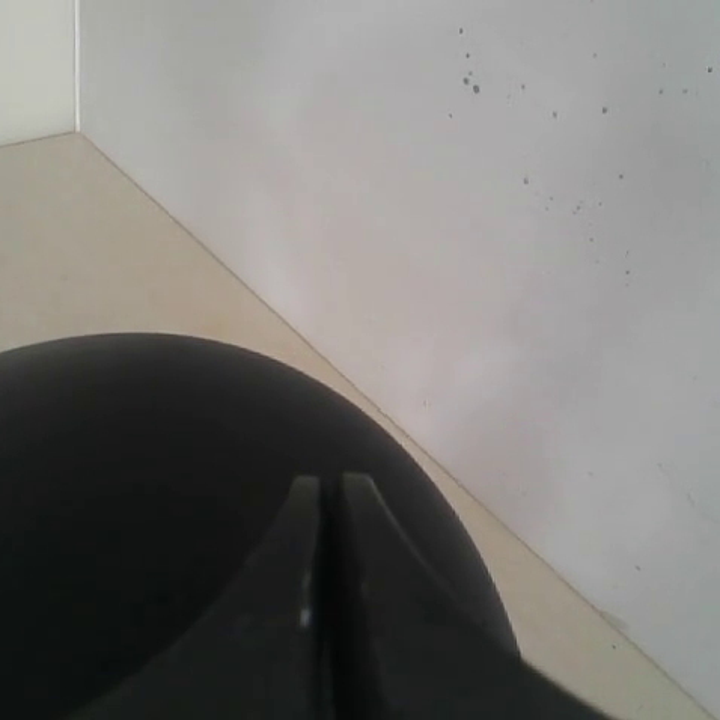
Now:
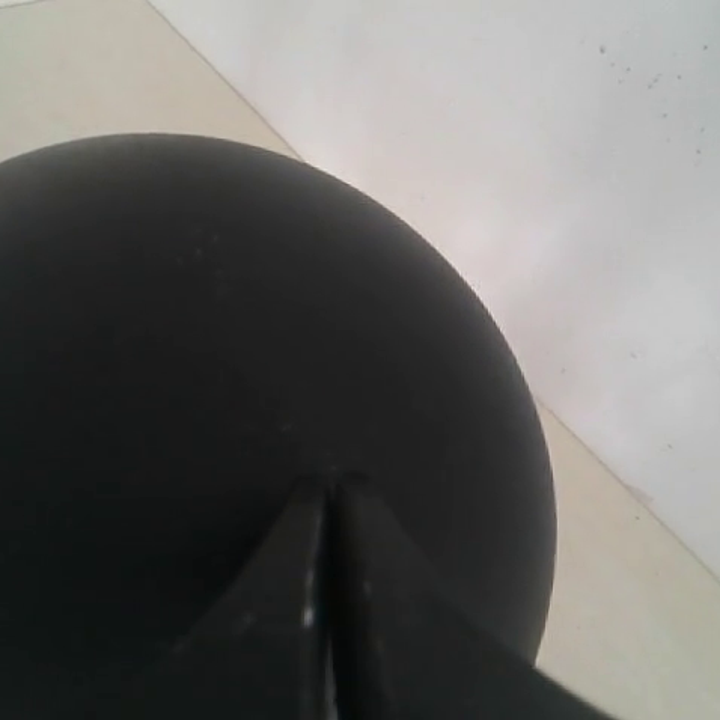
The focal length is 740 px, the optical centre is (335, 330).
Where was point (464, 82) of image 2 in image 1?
[399, 213]
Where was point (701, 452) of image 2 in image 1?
[669, 572]
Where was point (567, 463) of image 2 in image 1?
[536, 590]
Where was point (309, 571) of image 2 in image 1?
on the gripper
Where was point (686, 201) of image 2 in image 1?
[621, 319]
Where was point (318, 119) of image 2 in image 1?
[261, 252]
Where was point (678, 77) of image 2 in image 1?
[599, 204]
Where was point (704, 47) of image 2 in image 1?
[619, 176]
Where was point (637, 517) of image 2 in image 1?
[615, 645]
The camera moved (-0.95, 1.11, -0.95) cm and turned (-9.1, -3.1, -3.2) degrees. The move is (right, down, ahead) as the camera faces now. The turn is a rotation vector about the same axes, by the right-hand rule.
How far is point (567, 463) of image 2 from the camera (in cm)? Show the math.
In image 1: (536, 590)
Lens distortion: small
Without the rotation = (536, 590) rotated by (9.1, 3.1, 3.2) degrees = (559, 478)
Parallax in y = 478 − 463 = 15 px
Pixels from centre = 478 − 330 = 148 px
Depth = (focal length × move down − pixels from centre × move ahead) ÷ parallax = (740 × 1.11 − 148 × (-0.95)) ÷ 15 = (821.4 − (-140.6)) ÷ 15 = 962 ÷ 15 = 64.1 cm
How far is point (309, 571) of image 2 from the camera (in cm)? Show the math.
In image 1: it moves with the camera, so can't triangulate
Estimated depth ≈ 8.6 cm
